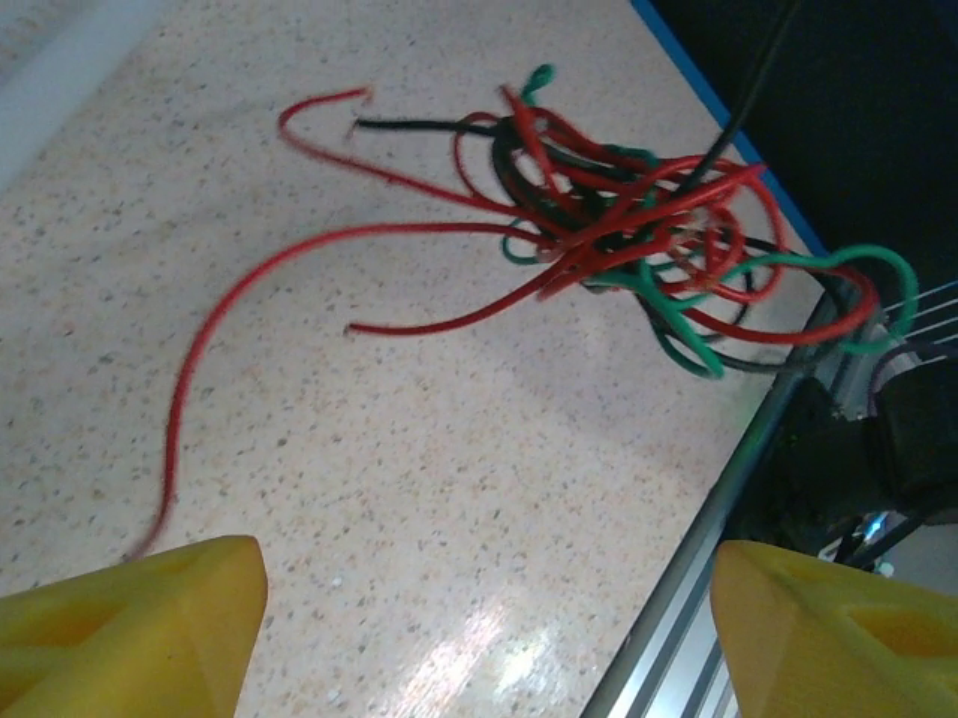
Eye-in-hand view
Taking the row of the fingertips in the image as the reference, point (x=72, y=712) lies below it.
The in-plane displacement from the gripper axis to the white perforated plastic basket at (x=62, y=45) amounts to 11.2 centimetres to the left and 7.7 centimetres up.
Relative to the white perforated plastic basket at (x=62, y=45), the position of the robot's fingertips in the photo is lower.
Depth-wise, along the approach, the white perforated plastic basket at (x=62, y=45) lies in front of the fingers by 10.1 centimetres.
